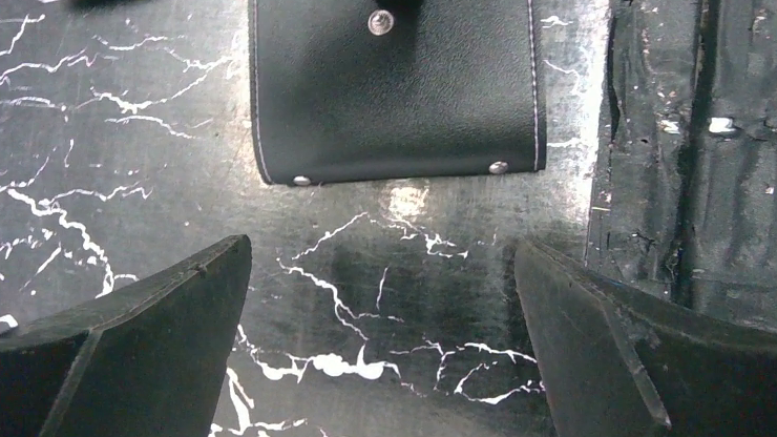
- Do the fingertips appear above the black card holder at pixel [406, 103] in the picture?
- no
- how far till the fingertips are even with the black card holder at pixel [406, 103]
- 42mm
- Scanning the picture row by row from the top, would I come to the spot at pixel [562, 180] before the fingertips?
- yes
